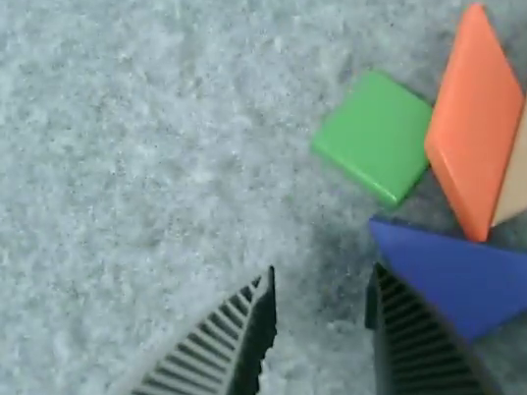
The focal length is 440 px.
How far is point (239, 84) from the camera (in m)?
0.159
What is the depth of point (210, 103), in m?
0.161
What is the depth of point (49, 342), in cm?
16.2
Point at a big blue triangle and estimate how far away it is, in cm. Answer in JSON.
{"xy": [471, 279], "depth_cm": 12.2}
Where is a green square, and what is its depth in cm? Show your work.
Location: (378, 138)
Edge pixels: (341, 103), (427, 166)
Apparent size = √((427 - 341)² + (166 - 103)²) = 107 px
Physical size ≈ 3.2 cm
Depth = focal length × physical size / apparent size = 440 × 3.2 / 107 = 13.2 cm
